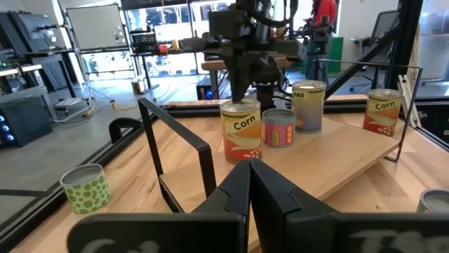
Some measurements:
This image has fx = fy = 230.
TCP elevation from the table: 205 mm.
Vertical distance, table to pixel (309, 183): 46 mm.
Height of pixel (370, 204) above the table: 0 mm.
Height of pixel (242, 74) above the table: 191 mm.
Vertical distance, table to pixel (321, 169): 46 mm.
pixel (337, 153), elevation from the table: 44 mm.
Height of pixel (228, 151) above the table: 66 mm.
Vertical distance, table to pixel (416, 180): 0 mm.
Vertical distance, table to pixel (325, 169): 46 mm.
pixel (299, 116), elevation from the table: 78 mm.
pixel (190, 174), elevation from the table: 46 mm.
